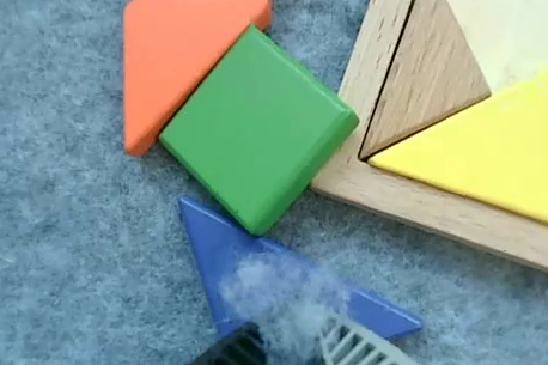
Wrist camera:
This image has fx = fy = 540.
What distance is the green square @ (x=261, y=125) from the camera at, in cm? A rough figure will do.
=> 12
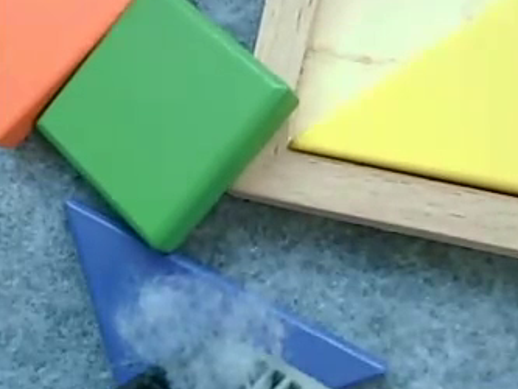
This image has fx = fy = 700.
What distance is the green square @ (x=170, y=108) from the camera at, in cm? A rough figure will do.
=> 12
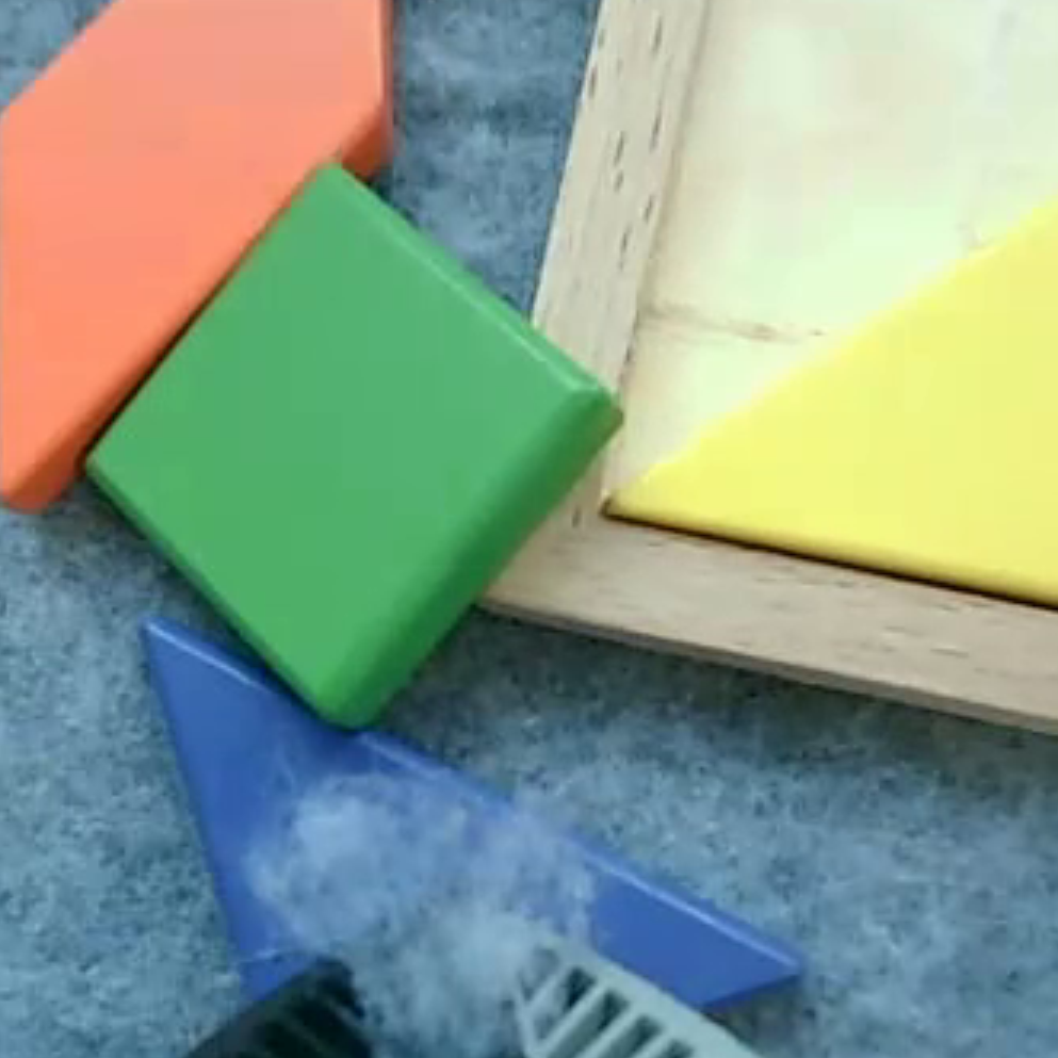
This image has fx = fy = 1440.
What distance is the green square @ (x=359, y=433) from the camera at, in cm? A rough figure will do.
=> 12
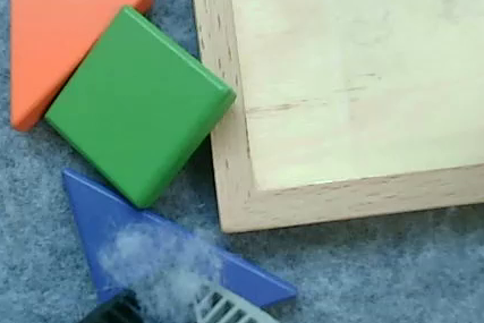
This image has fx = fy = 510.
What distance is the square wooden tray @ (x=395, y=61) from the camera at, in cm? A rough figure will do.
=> 13
